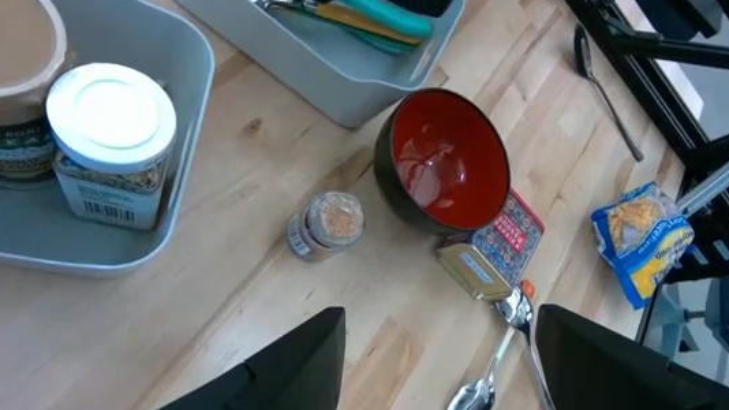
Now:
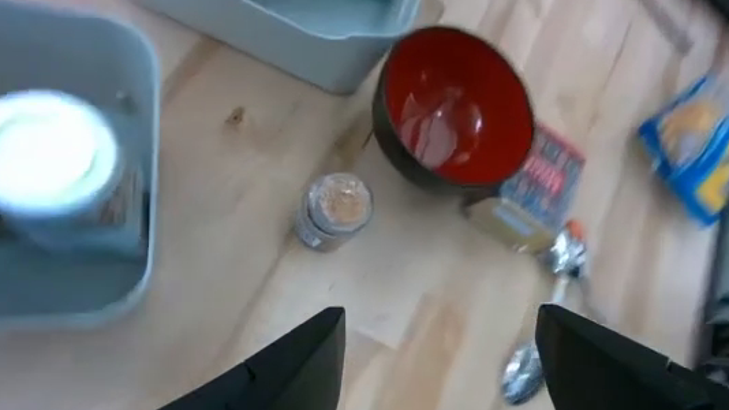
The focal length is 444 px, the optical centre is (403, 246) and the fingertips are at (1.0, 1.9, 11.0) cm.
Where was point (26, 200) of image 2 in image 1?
[89, 150]
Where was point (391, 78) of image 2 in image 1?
[398, 123]
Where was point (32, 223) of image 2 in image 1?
[75, 172]
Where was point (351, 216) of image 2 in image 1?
[345, 232]
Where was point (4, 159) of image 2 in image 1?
[83, 110]
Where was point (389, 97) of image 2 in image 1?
[395, 138]
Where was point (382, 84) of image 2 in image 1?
[391, 126]
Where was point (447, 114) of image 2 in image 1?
[437, 164]
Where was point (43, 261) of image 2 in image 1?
[56, 213]
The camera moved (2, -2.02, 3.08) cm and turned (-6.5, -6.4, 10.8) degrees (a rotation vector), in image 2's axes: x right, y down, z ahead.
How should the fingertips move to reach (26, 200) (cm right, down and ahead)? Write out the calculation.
Same point in image 1: (89, 150)
Lens distortion: small
Corrected for the turn = (89, 150) rotated by (6.5, 6.4, -10.8) degrees = (136, 159)
Disparity in x = 136 - 26 = 110 px
Pixels from centre = 136 - 403 = -267 px
Depth = (focal length * move right - pixels from centre * move ahead) / disparity = (444 * 2 - (-267) * 3.08) / 110 = (888 - (-822.36)) / 110 = 1710.36 / 110 = 15.5 cm
Right of the camera ≈ -13.4 cm
Down from the camera ≈ -1.6 cm
From the fingertips = (right, down, depth) - fingertips = (-13.4, -1.6, 15.5) - (1.0, 1.9, 11.0) = (-14.4, -3.5, 4.5) cm
Would the fingertips close on that exact spot? no
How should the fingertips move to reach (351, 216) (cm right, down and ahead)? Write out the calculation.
Same point in image 1: (345, 232)
Lens distortion: small
Corrected for the turn = (345, 232) rotated by (6.5, 6.4, -10.8) degrees = (388, 188)
Disparity in x = 388 - 351 = 37 px
Pixels from centre = 388 - 403 = -15 px
Depth = (focal length * move right - pixels from centre * move ahead) / disparity = (444 * 2 - (-15) * 3.08) / 37 = (888 - (-46.2)) / 37 = 934.2 / 37 = 25.2 cm
Right of the camera = (x - centre x) * depth / focal length = (351 - 403) * 25.2 / 444 = -3.0 cm
Down from the camera = (y - centre y) * depth / focal length = (216 - 246) * 25.2 / 444 = -1.7 cm
From the fingertips = (right, down, depth) - fingertips = (-3.0, -1.7, 25.2) - (1.0, 1.9, 11.0) = (-4.0, -3.6, 14.2) cm
Would the fingertips close on that exact spot? no
